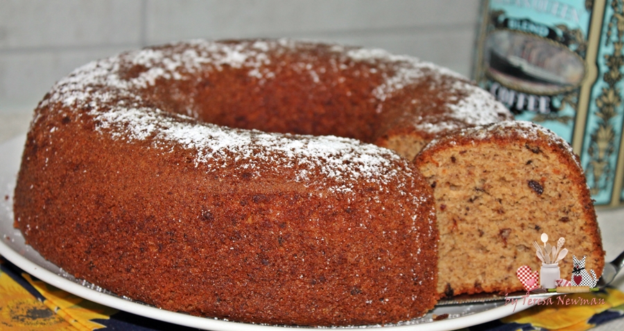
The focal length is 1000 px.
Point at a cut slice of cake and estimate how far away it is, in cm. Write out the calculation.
Position in the image: (507, 205)
Opposite edges: (415, 164), (598, 229)
Apparent span = sqrt((598 - 415)**2 + (229 - 164)**2) = 194 px
True span ~ 8.5 cm
Distance = focal length * true span / apparent span = 1000 * 8.5 / 194 = 43.8 cm
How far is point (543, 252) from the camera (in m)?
0.44
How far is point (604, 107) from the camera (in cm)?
53.7
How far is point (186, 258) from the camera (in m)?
0.42
